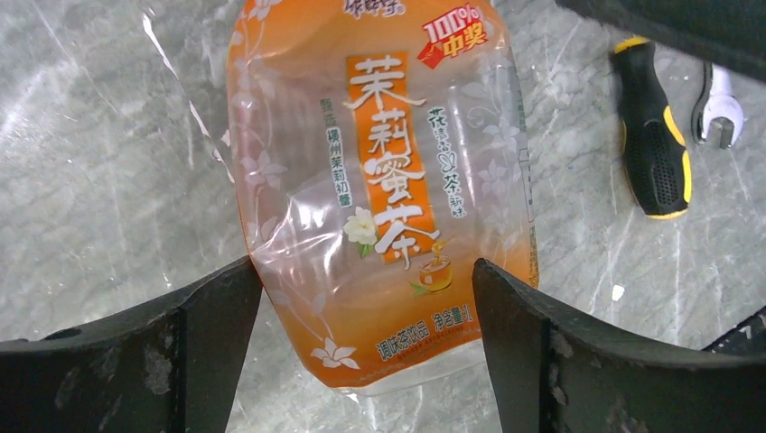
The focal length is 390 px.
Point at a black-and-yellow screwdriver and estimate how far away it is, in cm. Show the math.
Pixel: (655, 153)
Edges: (626, 41), (671, 217)
Size in the image = √((671 − 626)² + (217 − 41)²) = 182 px
Physical size ≈ 10.2 cm
Distance from the camera = focal length × physical size / size in the image = 390 × 10.2 / 182 = 21.9 cm
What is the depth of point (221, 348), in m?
0.11
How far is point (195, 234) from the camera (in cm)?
18.5
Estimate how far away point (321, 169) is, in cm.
13.1
